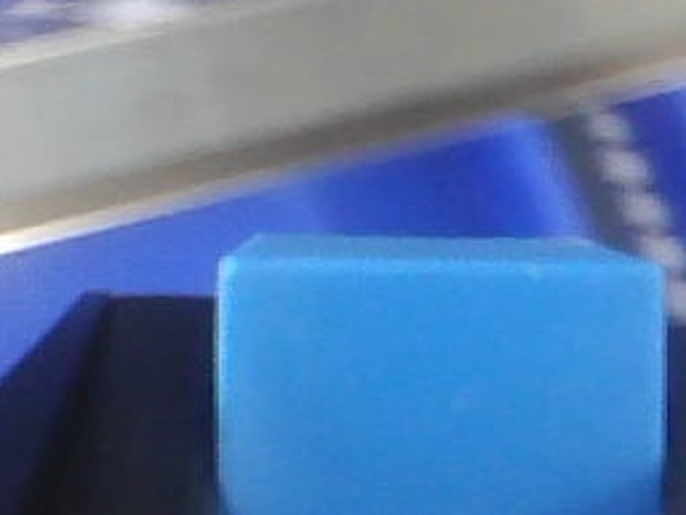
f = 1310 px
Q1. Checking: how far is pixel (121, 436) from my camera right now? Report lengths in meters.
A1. Roughly 0.101 m.

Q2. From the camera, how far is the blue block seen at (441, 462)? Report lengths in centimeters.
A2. Its depth is about 9.9 cm.

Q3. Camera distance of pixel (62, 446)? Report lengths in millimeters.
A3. I'd say 97 mm.

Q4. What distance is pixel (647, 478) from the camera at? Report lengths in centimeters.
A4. Its depth is about 9.9 cm.

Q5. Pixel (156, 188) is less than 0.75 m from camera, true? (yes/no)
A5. yes

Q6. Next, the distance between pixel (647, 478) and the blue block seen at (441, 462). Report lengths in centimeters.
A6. About 1.5 cm.

